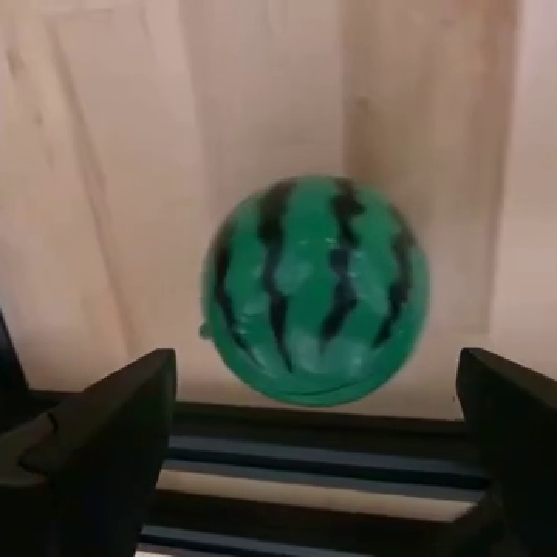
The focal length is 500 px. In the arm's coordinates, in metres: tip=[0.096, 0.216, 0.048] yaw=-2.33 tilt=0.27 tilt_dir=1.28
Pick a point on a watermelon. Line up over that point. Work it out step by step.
Watermelon: pixel (314, 291)
Going straight down, the gripper lands at: (325, 368)
Offset right in the image ≈ -0.005 m
Offset up in the image ≈ 0.016 m
Image right, in the arm's axes = (cos(yaw), sin(yaw)) = (cos(-2.33), sin(-2.33)) = (-0.688, -0.725)
Image up, in the arm's axes = (-sin(yaw), cos(yaw)) = (0.725, -0.688)
Move = offset right × image right + offset up × image up = -0.005 × (-0.688, -0.725) + 0.016 × (0.725, -0.688) = (0.015, -0.007) m
Target = tip + move = (0.096, 0.216) + (0.015, -0.007) = (0.111, 0.209) m
Distance to move = √(0.015² + (-0.007)²) = 0.017 m
Lined up before the move (within 0.02 m)? 0.017 < 0.02, so yes
